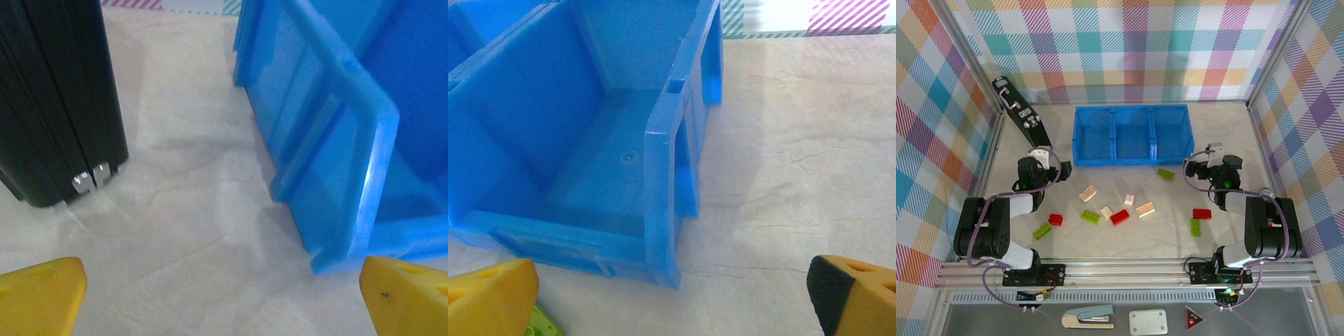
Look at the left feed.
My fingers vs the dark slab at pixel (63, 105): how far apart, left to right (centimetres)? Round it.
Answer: 7 centimetres to the left
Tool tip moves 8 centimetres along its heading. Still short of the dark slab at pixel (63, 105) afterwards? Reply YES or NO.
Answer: NO
